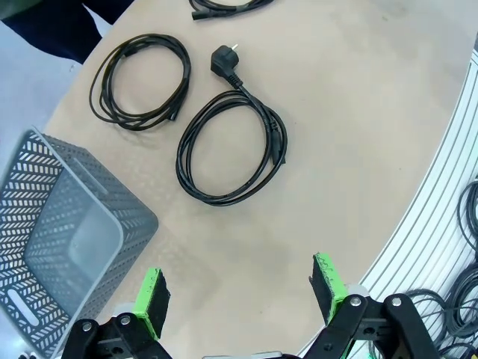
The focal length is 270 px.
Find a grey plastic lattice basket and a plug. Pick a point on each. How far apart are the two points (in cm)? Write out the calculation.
Grey plastic lattice basket: pixel (75, 229), depth: about 40.0 cm
Plug: pixel (225, 59), depth: about 35.3 cm
Gap across the image: about 36.3 cm
Depth gap = 40.0 - 35.3 = 4.7 cm
Total distance = sqrt(gap across the image^2 + depth gap^2) = sqrt(36.3^2 + 4.7^2) = 36.6 cm
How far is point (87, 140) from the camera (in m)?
0.406
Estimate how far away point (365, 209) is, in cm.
36.5
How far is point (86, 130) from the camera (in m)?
0.406
